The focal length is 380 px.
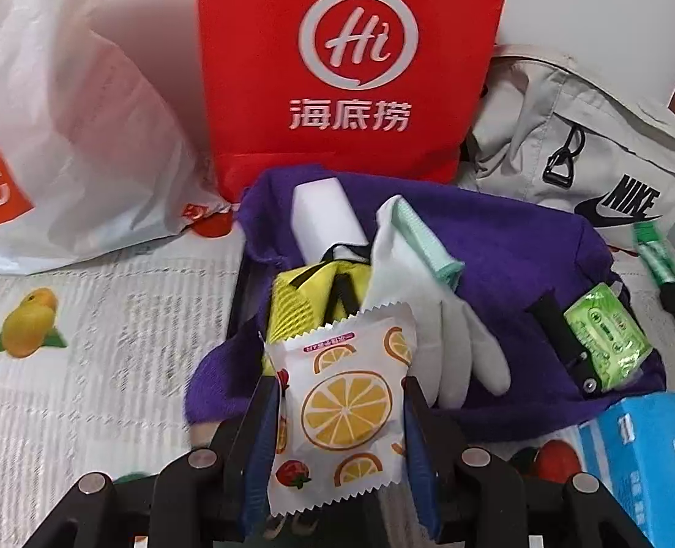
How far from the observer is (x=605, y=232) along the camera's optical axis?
341mm

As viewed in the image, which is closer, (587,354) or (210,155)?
(587,354)

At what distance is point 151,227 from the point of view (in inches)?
10.53

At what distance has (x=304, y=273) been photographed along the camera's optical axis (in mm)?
205

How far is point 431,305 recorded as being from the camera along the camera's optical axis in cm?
21.1

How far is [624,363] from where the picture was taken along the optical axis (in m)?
0.221

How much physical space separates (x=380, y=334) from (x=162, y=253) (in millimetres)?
226

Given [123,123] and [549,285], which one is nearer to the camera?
[123,123]

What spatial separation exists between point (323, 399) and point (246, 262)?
152mm

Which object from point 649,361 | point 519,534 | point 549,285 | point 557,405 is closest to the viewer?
point 519,534

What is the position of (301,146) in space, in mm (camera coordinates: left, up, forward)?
(30, 106, 300)

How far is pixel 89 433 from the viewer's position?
186mm

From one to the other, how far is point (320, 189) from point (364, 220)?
0.085 m

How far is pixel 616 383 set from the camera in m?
0.221

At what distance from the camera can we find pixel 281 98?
0.863 ft

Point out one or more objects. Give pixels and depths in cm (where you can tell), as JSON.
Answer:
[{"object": "white plastic bag", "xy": [19, 112]}, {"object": "white glove", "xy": [435, 307], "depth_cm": 21.1}, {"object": "blue tissue pack", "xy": [655, 473]}, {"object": "white block", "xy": [325, 216], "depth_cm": 23.6}, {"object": "red paper bag", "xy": [343, 51], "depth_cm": 23.7}, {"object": "fruit-print tablecloth", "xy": [98, 356], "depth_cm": 22.0}]

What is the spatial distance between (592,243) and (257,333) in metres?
0.326

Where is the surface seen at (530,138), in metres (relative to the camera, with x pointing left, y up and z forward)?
(-0.185, 0.133, 0.312)
